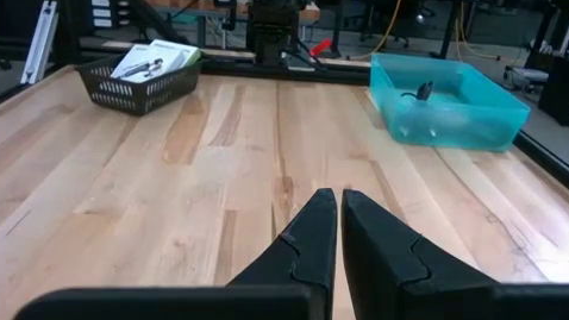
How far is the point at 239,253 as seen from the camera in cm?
32.1

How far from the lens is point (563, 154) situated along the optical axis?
2.437m

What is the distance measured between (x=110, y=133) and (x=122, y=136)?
17mm

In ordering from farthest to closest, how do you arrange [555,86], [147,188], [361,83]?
[555,86], [361,83], [147,188]

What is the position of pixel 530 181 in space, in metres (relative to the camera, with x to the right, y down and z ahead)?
(0.305, 0.027, 0.463)

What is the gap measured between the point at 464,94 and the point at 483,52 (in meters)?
4.220

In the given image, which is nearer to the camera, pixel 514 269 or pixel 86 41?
pixel 514 269

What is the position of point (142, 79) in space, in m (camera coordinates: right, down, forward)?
(-0.195, -0.112, 0.541)

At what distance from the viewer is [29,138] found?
458 millimetres

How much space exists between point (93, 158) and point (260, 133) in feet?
0.646

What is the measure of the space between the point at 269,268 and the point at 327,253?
0.011m

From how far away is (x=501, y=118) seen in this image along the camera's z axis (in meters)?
0.494

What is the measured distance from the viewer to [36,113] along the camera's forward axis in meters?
0.513

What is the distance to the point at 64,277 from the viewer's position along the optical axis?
289mm

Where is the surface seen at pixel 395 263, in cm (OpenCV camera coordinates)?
(1.9, 1.8, 6.7)

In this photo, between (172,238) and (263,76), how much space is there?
0.455m

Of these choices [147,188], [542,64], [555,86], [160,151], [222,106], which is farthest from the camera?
[542,64]

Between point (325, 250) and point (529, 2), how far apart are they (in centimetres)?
500.8

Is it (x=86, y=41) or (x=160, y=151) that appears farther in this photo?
(x=86, y=41)

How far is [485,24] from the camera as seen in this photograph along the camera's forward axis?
167.02 inches

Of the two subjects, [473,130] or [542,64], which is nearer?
[473,130]

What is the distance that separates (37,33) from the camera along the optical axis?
631 millimetres

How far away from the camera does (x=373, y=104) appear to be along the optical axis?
0.649 metres
